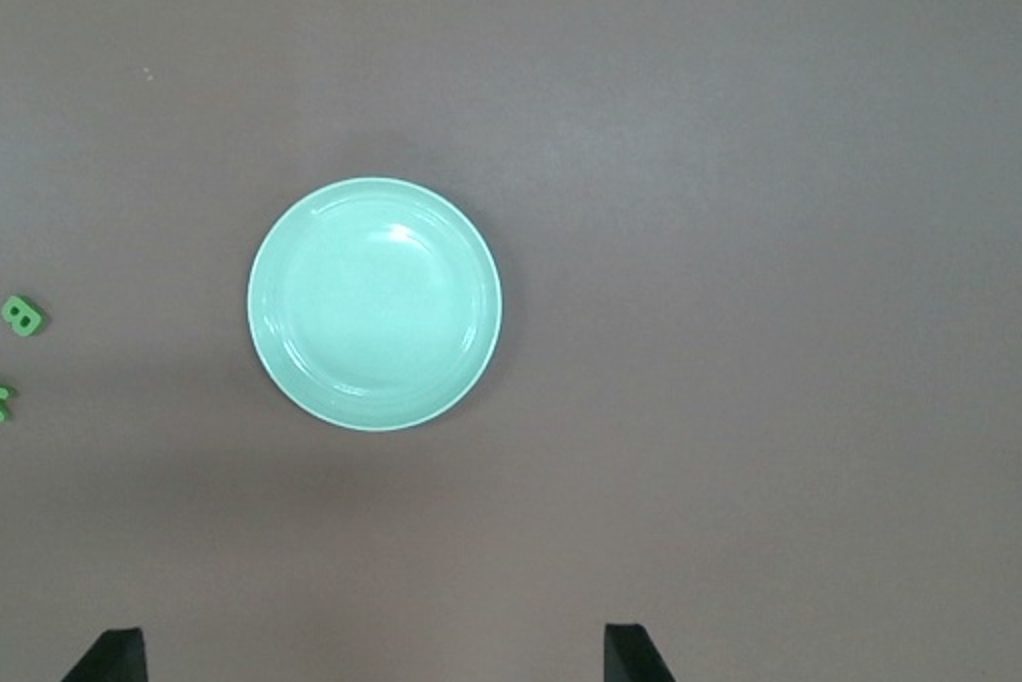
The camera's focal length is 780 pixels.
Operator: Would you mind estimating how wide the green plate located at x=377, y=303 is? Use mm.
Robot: 199 mm
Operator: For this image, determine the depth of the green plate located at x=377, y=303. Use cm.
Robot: 62.6 cm
